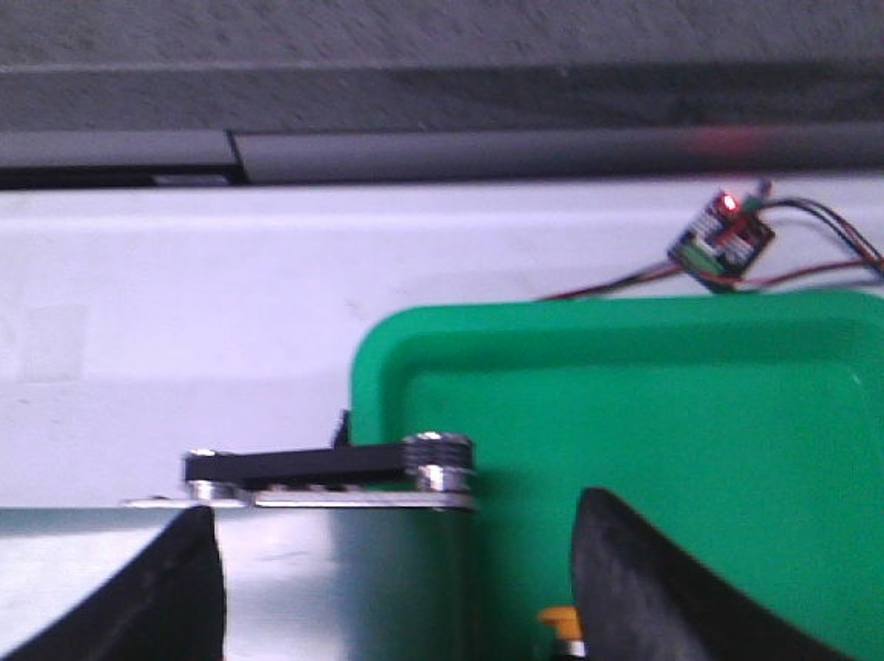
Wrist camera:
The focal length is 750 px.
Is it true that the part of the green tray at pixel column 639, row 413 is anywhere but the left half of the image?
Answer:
Yes.
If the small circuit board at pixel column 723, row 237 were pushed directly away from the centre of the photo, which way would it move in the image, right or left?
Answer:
Right.
